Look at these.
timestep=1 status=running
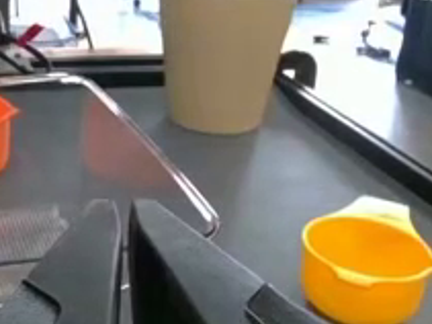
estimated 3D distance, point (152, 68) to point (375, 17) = 427.8 cm
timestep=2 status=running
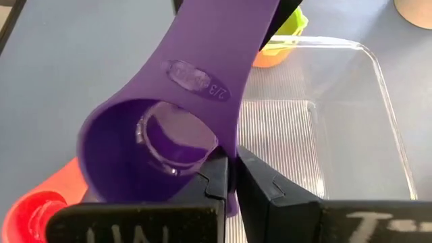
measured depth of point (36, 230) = 22.3 cm
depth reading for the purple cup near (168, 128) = 12.6 cm
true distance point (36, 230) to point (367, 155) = 37.3 cm
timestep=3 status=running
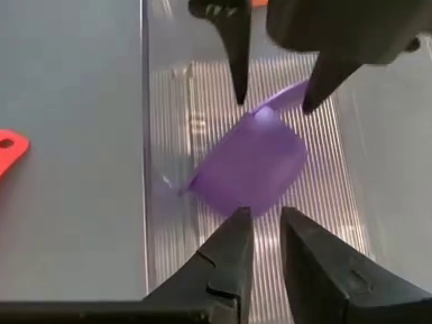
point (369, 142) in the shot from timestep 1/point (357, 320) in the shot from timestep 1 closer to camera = point (357, 320) in the shot from timestep 1
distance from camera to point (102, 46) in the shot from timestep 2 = 30.9 cm
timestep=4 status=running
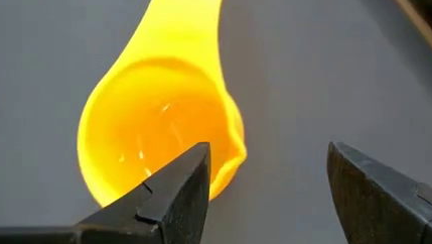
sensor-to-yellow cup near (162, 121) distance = 15.9 cm
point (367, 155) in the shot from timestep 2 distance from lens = 25.9 cm
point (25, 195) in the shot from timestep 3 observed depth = 26.5 cm
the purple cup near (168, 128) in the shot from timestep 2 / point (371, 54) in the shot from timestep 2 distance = 18.3 cm
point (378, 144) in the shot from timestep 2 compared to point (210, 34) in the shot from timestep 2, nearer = point (210, 34) in the shot from timestep 2
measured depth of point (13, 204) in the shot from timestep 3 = 26.3 cm
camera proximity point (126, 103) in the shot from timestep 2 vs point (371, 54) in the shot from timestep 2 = point (126, 103) in the shot from timestep 2
